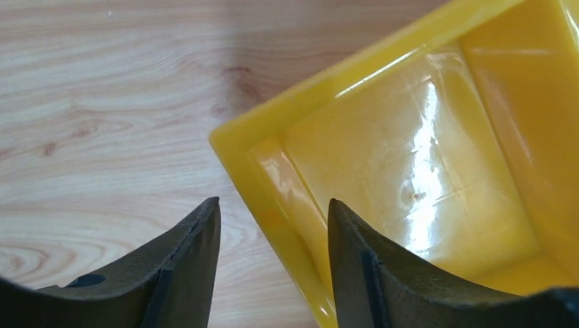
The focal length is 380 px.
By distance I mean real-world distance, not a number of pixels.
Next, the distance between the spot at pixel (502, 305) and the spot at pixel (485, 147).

0.177m

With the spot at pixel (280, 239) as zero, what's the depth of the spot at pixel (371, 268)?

-0.049m

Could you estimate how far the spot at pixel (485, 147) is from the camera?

0.199m

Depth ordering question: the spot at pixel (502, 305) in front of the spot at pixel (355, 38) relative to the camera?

yes

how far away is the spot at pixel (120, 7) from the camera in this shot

0.183m

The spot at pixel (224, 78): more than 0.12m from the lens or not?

yes

